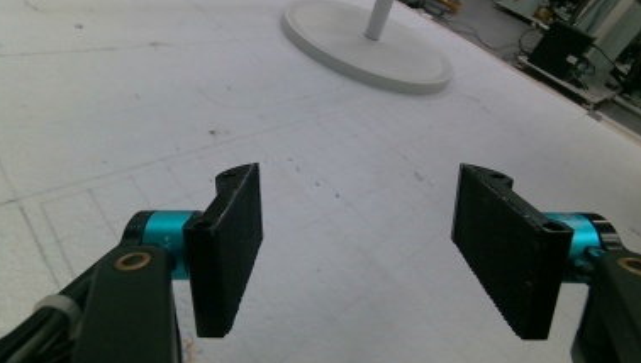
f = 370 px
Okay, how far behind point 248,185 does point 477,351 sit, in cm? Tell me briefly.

About 8.3cm further away.

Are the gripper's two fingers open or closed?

Open, with nothing between them

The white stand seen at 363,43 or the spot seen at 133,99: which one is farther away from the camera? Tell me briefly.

The white stand lies farther out.

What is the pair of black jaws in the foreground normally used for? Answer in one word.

Gripping

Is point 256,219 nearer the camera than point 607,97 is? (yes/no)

yes

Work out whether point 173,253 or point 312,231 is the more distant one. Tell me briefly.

Point 312,231 is the farther one.

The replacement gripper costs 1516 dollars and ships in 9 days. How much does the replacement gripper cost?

The replacement gripper costs 1516 dollars.

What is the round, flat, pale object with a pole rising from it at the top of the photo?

The base of a stand

